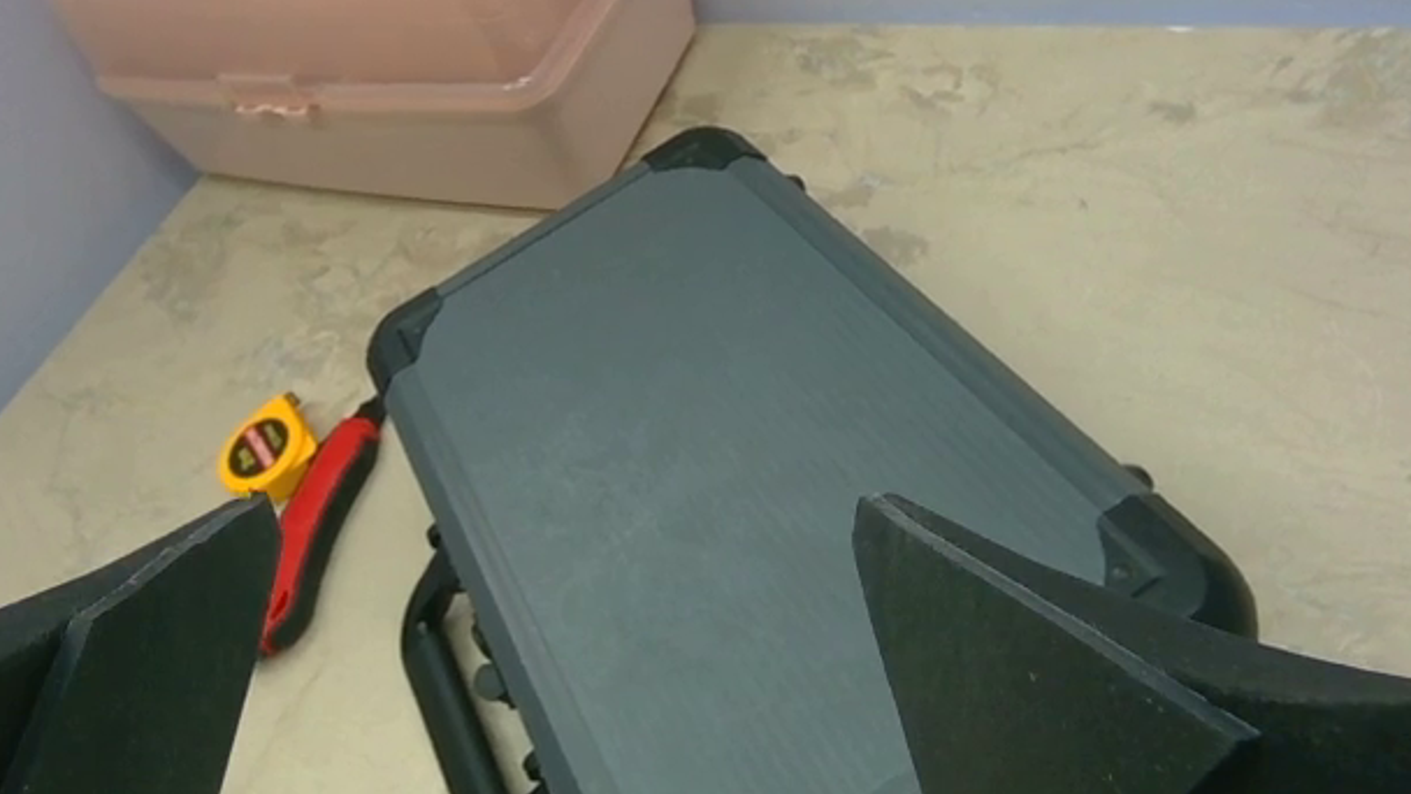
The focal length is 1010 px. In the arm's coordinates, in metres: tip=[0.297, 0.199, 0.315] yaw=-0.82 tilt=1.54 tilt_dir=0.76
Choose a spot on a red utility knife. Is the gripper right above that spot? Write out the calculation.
Red utility knife: pixel (349, 453)
Spot straight below the gripper: below the image
Gap right in the image ≈ -0.239 m
Gap up in the image ≈ 0.252 m
Image right, in the arm's axes = (cos(yaw), sin(yaw)) = (cos(-0.82), sin(-0.82)) = (0.682, -0.731)
Image up, in the arm's axes = (-sin(yaw), cos(yaw)) = (0.731, 0.682)
Move = gap right × image right + gap up × image up = -0.239 × (0.682, -0.731) + 0.252 × (0.731, 0.682) = (0.021, 0.347) m
New position = tip + move = (0.297, 0.199) + (0.021, 0.347) = (0.318, 0.546) m
Length of the move = √(0.021² + 0.347²) = 0.348 m
Lined up (within 0.02 m)? 0.348 ≥ 0.02, so no
